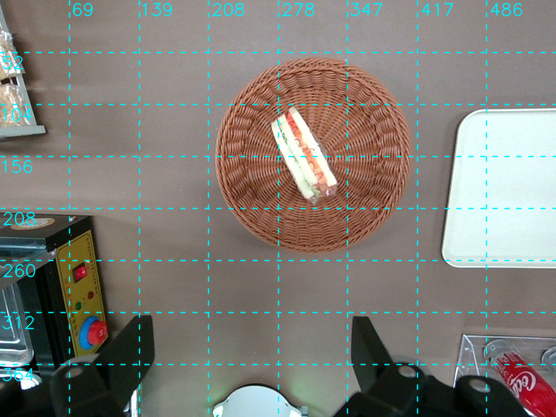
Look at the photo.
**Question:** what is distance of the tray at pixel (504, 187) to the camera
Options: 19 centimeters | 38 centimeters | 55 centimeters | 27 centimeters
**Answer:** 55 centimeters

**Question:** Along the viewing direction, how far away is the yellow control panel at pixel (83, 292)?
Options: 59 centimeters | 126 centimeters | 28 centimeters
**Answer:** 59 centimeters

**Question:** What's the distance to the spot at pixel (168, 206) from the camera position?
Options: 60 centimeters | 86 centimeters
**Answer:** 60 centimeters

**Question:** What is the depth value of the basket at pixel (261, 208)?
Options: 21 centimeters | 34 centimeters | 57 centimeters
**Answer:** 57 centimeters

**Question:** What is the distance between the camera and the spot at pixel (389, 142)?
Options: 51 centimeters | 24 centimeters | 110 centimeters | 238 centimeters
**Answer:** 51 centimeters

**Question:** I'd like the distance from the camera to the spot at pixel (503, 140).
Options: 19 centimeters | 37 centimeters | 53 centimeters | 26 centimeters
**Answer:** 53 centimeters

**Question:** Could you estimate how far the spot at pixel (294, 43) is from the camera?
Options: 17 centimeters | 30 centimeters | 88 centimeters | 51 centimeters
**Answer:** 51 centimeters

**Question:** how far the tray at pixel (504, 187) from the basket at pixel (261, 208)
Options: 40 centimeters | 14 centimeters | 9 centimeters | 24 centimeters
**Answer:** 40 centimeters

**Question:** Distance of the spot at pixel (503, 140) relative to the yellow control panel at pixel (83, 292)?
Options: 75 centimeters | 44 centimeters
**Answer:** 75 centimeters

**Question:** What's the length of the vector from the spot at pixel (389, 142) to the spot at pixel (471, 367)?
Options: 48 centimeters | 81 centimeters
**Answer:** 48 centimeters

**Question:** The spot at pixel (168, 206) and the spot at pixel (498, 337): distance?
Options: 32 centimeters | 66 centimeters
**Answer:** 66 centimeters

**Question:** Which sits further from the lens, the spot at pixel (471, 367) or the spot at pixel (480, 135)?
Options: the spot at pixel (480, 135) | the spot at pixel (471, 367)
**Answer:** the spot at pixel (471, 367)

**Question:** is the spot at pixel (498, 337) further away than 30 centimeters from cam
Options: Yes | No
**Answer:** Yes

